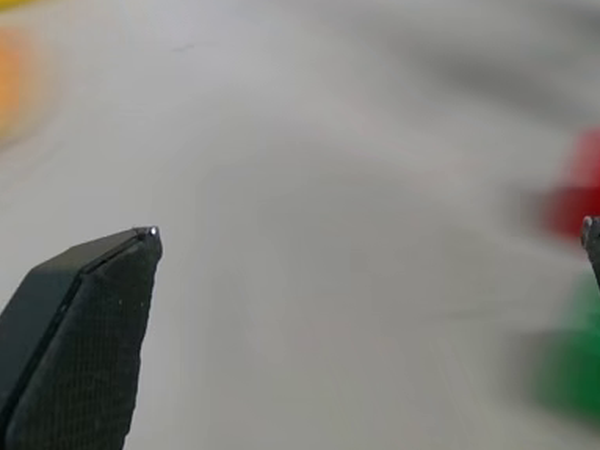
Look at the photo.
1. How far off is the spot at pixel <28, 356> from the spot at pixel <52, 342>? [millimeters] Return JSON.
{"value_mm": 3}
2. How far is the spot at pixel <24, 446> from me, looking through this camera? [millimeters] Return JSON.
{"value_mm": 60}
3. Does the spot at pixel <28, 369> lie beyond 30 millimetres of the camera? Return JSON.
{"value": true}
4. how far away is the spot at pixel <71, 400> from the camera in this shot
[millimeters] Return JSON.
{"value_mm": 68}
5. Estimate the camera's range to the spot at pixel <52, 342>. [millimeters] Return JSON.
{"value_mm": 66}
